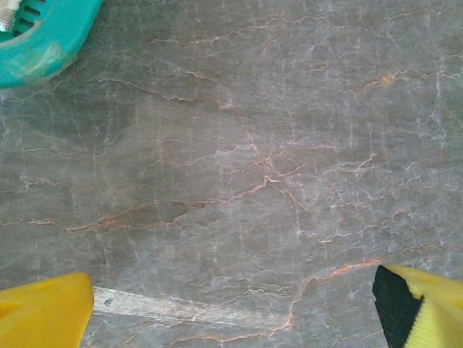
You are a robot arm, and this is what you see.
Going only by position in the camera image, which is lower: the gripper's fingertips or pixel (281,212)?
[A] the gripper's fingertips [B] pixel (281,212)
A
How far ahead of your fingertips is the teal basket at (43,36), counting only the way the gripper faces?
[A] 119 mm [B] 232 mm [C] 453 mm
A
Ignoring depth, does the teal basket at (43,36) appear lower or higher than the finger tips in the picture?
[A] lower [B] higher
B
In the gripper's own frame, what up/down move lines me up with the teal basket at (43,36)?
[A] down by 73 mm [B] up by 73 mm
B
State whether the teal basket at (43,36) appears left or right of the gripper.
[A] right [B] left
B
